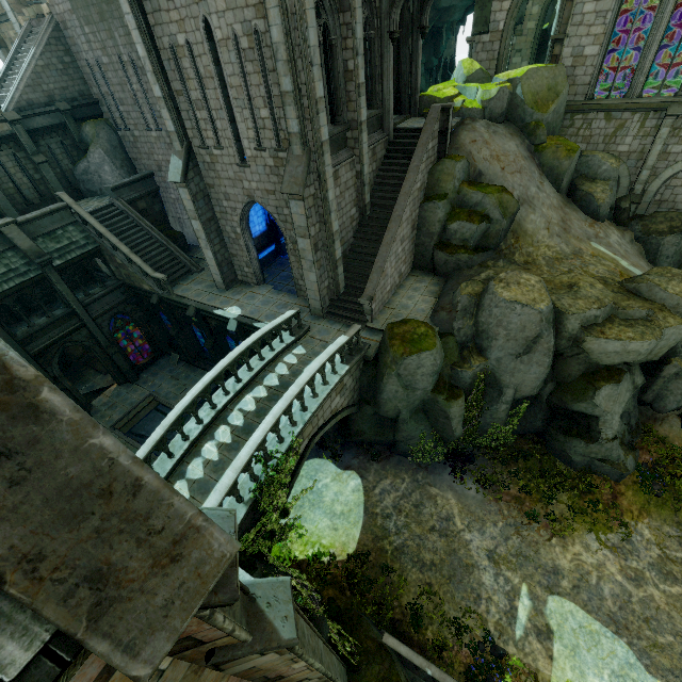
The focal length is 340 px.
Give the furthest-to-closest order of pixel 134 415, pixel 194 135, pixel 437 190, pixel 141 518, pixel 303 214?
pixel 134 415 > pixel 437 190 > pixel 194 135 > pixel 303 214 > pixel 141 518

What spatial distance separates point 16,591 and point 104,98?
94.2 ft

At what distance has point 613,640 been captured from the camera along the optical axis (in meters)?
11.6

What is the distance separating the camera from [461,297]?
14766mm

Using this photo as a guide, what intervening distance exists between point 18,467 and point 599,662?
56.0ft

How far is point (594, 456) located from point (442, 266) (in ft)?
35.9

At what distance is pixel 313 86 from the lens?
1118 cm

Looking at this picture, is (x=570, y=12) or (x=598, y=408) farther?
(x=570, y=12)

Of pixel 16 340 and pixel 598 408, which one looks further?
pixel 16 340

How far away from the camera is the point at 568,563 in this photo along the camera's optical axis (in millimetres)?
13383

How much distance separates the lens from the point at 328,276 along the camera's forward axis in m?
16.0

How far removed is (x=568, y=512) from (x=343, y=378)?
11.3m

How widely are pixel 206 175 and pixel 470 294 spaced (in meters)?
13.4

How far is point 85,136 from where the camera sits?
70.1ft

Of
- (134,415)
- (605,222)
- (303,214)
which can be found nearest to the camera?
(303,214)

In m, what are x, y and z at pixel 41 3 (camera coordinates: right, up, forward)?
(-18.25, 20.52, 20.75)

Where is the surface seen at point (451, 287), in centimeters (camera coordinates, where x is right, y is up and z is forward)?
(536, 262, 1658)

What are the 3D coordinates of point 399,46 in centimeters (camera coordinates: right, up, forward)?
(305, 1547, 1791)

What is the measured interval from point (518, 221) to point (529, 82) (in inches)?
296

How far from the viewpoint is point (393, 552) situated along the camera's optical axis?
14.0 meters

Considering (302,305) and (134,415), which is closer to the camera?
(302,305)

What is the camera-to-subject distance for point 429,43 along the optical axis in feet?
135

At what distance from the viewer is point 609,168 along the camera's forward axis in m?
19.2
